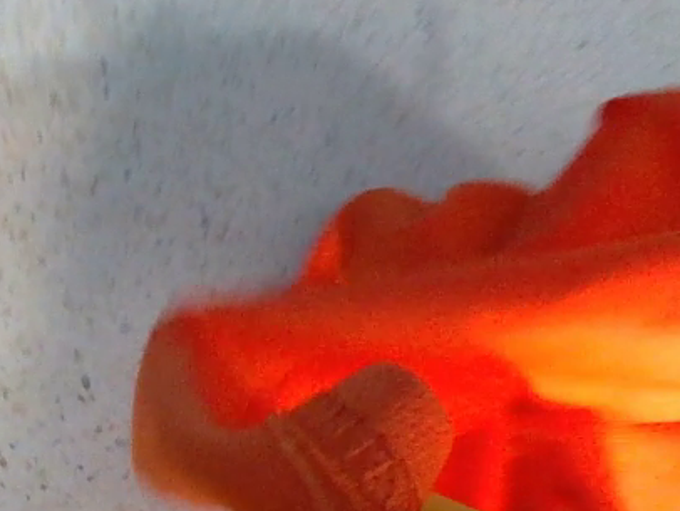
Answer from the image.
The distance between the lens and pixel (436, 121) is 0.349 m.
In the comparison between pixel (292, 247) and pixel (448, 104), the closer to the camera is pixel (292, 247).
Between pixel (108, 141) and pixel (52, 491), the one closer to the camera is pixel (52, 491).
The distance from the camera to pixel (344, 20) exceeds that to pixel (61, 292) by 0.074 m.
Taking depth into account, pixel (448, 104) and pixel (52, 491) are 0.263 m apart.
